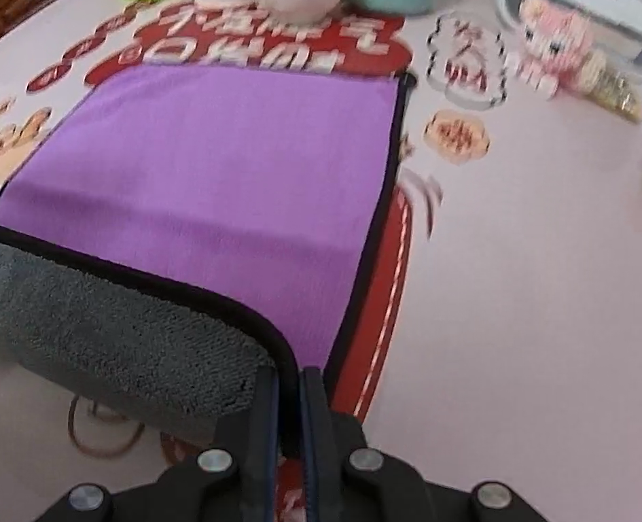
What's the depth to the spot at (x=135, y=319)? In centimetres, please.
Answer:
13.2 centimetres
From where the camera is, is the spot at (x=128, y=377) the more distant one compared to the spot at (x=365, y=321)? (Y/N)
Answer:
N
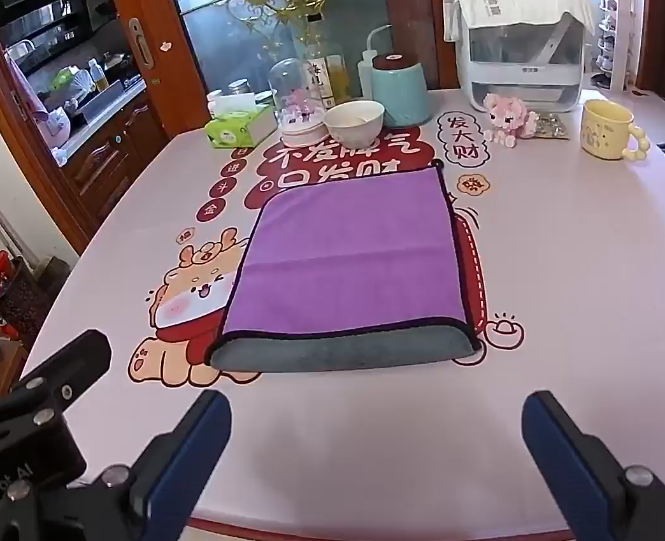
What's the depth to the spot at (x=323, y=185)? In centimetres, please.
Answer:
61.5 centimetres
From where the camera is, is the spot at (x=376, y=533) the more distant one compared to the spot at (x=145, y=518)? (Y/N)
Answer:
Y
